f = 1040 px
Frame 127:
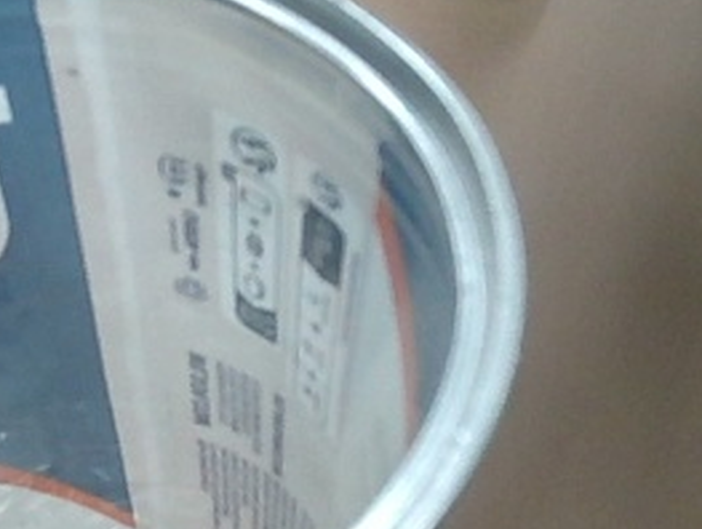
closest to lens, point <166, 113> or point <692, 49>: point <166, 113>
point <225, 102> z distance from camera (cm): 12.3
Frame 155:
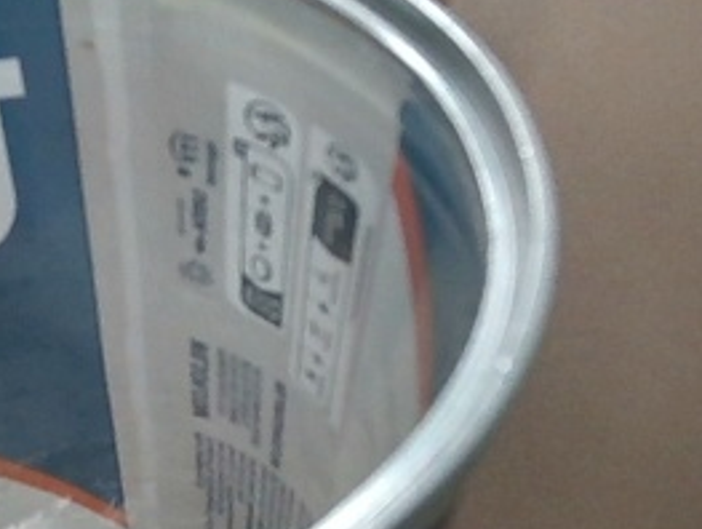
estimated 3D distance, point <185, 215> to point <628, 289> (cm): 20.9
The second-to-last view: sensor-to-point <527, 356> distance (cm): 41.0
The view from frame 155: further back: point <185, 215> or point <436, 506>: point <185, 215>
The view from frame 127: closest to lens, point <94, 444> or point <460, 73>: point <94, 444>
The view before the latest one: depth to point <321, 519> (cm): 15.8
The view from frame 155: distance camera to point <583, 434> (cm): 29.8
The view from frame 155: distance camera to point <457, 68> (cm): 11.1
